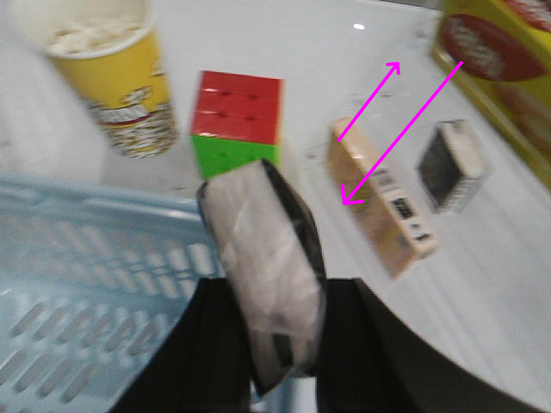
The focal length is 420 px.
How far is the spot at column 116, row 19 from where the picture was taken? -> 38.5 centimeters
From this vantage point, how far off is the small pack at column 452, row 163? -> 35.5 centimeters
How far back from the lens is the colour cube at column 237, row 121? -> 30.4 centimeters
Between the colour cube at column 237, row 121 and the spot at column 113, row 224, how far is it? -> 11.1 centimeters
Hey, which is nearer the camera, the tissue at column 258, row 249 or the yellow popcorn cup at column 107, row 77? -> the tissue
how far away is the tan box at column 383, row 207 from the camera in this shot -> 39.7 centimeters
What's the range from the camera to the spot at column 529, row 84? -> 46.5 centimeters
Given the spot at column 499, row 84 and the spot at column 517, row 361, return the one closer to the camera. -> the spot at column 517, row 361
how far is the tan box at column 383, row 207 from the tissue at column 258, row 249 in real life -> 32.2 centimeters
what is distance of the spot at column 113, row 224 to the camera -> 28.9 centimeters
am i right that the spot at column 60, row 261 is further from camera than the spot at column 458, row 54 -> no
